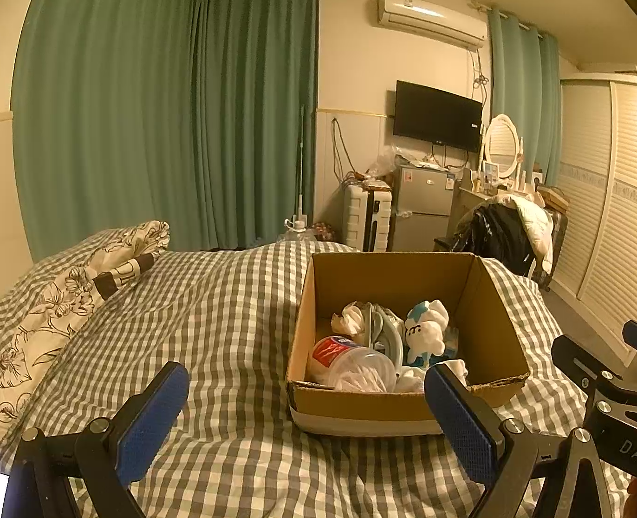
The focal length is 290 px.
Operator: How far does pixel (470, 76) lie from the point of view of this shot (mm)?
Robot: Close to 1713 mm.
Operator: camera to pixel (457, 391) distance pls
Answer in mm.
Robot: Estimated at 78 mm.
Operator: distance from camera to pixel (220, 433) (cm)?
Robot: Approximately 22.5 cm.
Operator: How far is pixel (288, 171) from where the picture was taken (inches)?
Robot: Somewhere near 83.2 in.
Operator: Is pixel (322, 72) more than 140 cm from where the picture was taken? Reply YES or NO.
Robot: YES
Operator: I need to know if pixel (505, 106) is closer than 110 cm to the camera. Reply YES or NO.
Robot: NO
